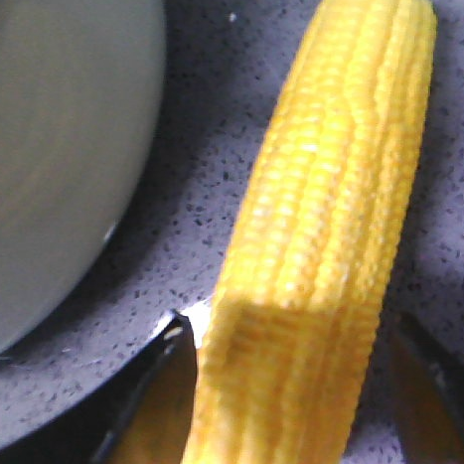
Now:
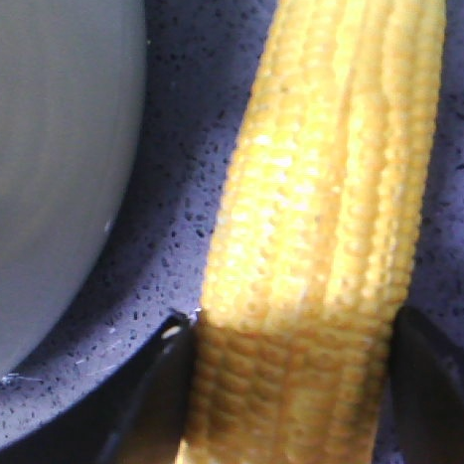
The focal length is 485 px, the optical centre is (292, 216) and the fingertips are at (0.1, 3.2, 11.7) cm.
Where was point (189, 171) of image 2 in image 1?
[192, 169]
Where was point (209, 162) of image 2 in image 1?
[209, 162]
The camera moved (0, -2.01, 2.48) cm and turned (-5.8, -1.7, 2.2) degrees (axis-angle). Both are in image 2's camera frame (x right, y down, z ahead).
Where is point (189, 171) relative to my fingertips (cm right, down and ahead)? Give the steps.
Same point in image 1: (192, 169)
Lens distortion: small
Without the rotation = (192, 169) rotated by (5.8, 1.7, -2.2) degrees = (203, 123)
Parallax in y = 123 - 171 = -48 px
Pixels from centre = 123 - 216 = -93 px
Depth = (focal length × move down - pixels from centre × move ahead) / parallax = (485 × (-2.01) - (-93) × 2.48) / (-48) = (-974.85 - (-230.64)) / (-48) = -744.21 / (-48) = 15.5 cm
Right of the camera = (x - centre x) × depth / focal length = (189 - 292) × 15.5 / 485 = -3.3 cm
Down from the camera = (y - centre y) × depth / focal length = (171 - 216) × 15.5 / 485 = -1.4 cm
Offset = (right, down, depth) - fingertips = (-3.3, -1.4, 15.5) - (0.1, 3.2, 11.7) = (-3.4, -4.6, 3.8) cm
If I closed now, would that point be between the fingertips? no
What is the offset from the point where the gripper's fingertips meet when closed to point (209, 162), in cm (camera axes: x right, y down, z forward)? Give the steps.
Same point in image 1: (209, 162)
Lens distortion: small
Without the rotation = (209, 162) rotated by (5.8, 1.7, -2.2) degrees = (220, 115)
Parallax in y = 115 - 162 = -47 px
Pixels from centre = 115 - 216 = -101 px
Depth = (focal length × move down - pixels from centre × move ahead) / parallax = (485 × (-2.01) - (-101) × 2.48) / (-47) = (-974.85 - (-250.48)) / (-47) = -724.37 / (-47) = 15.4 cm
Right of the camera = (x - centre x) × depth / focal length = (209 - 292) × 15.4 / 485 = -2.6 cm
Down from the camera = (y - centre y) × depth / focal length = (162 - 216) × 15.4 / 485 = -1.7 cm
Offset = (right, down, depth) - fingertips = (-2.6, -1.7, 15.4) - (0.1, 3.2, 11.7) = (-2.7, -4.9, 3.7) cm
If I closed now, would that point be between the fingertips? no
